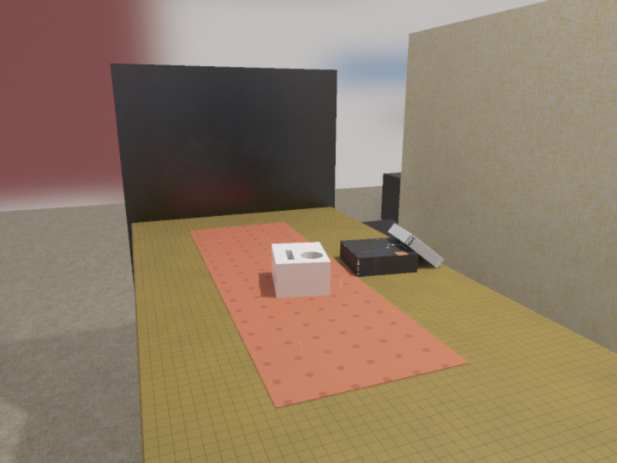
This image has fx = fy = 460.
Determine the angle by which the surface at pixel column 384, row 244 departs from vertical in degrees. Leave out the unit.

90

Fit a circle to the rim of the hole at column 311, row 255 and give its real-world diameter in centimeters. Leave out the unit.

4

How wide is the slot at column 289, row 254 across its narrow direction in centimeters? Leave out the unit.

1

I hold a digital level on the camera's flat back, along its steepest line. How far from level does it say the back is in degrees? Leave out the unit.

74

